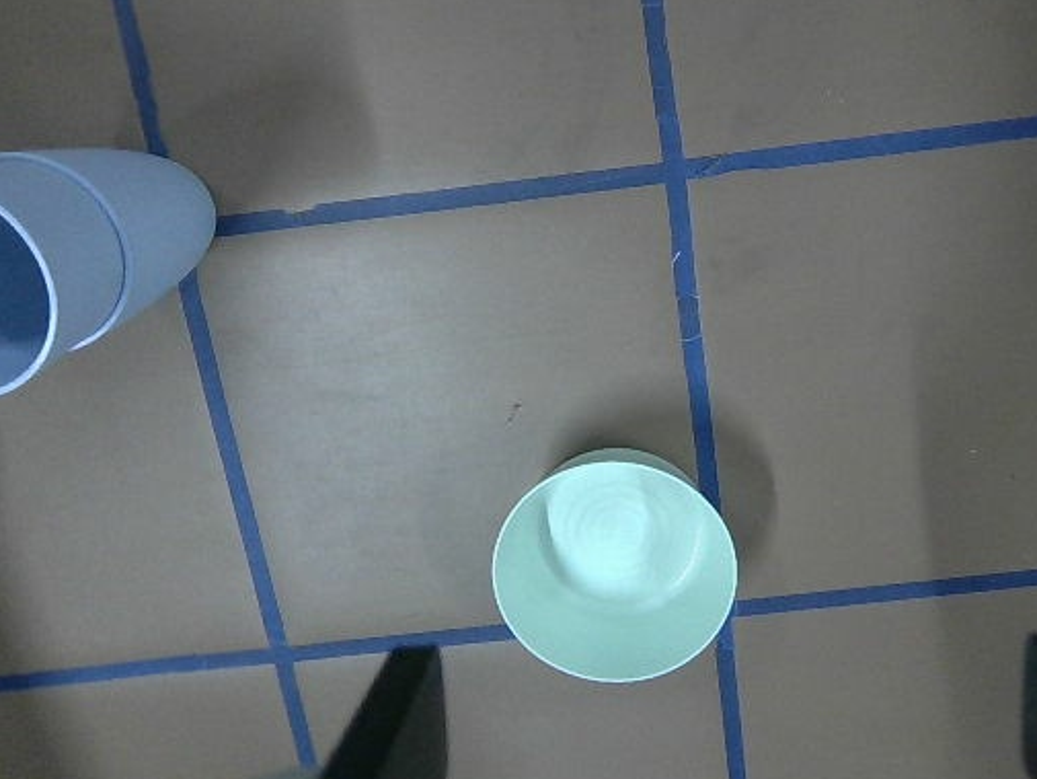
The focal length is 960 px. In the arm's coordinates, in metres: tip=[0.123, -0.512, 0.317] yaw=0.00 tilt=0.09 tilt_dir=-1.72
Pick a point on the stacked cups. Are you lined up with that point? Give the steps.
Stacked cups: pixel (89, 264)
Spot straight below the gripper: (690, 307)
Gap right in the image ≈ -0.220 m
Gap up in the image ≈ 0.043 m
Image right, in the arm's axes = (cos(yaw), sin(yaw)) = (cos(0.00), sin(0.00)) = (1.000, 0.000)
Image up, in the arm's axes = (-sin(yaw), cos(yaw)) = (0.000, 1.000)
Move = gap right × image right + gap up × image up = -0.220 × (1.000, 0.000) + 0.043 × (0.000, 1.000) = (-0.220, 0.043) m
Target = tip + move = (0.123, -0.512) + (-0.220, 0.043) = (-0.097, -0.469) m
Distance to move = √((-0.220)² + 0.043²) = 0.224 m
Lined up (within 0.02 m)? 0.224 ≥ 0.02, so no
